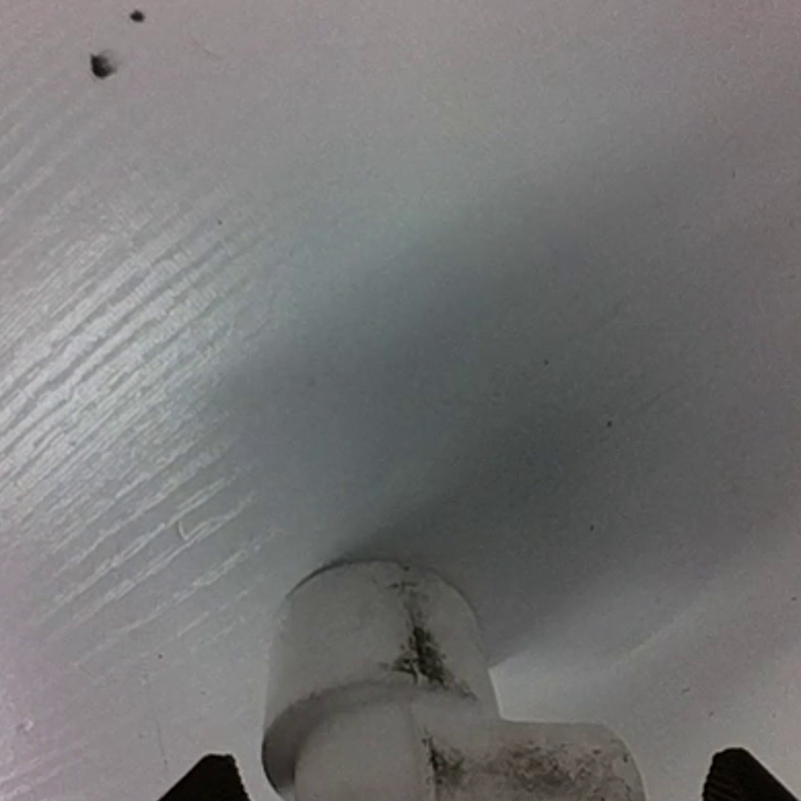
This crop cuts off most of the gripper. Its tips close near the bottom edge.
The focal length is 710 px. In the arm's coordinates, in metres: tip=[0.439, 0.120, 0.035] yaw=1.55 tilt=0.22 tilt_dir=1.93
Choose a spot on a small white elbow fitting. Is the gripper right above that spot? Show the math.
Small white elbow fitting: pixel (451, 760)
Where the gripper would land: (492, 786)
Gap right in the picture ~ -0.007 m
Gap up in the picture ~ 0.016 m
Picture right, in the arm's axes = (cos(yaw), sin(yaw)) = (cos(1.55), sin(1.55)) = (0.021, 1.000)
Picture up, in the arm's axes = (-sin(yaw), cos(yaw)) = (-1.000, 0.021)
Move = gap right * picture right + gap up * picture up = -0.007 * (0.021, 1.000) + 0.016 * (-1.000, 0.021) = (-0.016, -0.007) m
Target = tip + move = (0.439, 0.120) + (-0.016, -0.007) = (0.423, 0.113) m
Distance to move = sqrt((-0.016)**2 + (-0.007)**2) = 0.017 m
Lined up (within 0.02 m)? 0.017 < 0.02, so yes
